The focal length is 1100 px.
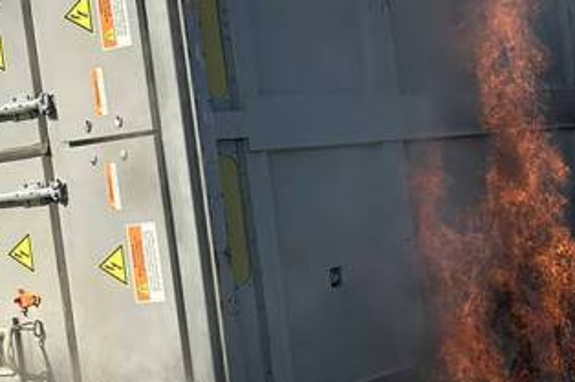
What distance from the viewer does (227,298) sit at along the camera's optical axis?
4.28m

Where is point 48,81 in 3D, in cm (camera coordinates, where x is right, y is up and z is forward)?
(-96, 45, 458)

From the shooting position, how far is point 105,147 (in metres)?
4.42

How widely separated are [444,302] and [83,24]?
7.10ft

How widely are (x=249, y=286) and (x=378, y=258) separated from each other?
0.85 metres

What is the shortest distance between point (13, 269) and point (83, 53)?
1.02 meters

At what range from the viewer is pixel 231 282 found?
14.1ft

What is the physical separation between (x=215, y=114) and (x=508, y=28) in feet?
7.16

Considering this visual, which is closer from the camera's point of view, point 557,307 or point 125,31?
point 125,31

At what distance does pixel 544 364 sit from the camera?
5731 millimetres

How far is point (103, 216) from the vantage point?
176 inches

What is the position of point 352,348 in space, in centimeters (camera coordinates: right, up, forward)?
(29, -70, 488)

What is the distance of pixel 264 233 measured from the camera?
4456 millimetres

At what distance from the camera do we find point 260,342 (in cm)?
443

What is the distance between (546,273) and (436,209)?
2.88 feet

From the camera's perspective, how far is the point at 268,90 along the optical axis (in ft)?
14.9

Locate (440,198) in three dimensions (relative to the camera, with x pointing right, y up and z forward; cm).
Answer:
(75, -4, 532)

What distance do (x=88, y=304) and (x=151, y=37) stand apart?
115 cm

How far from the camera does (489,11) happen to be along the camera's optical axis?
18.7 ft

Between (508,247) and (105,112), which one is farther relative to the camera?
(508,247)

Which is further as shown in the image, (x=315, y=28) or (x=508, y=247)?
(x=508, y=247)
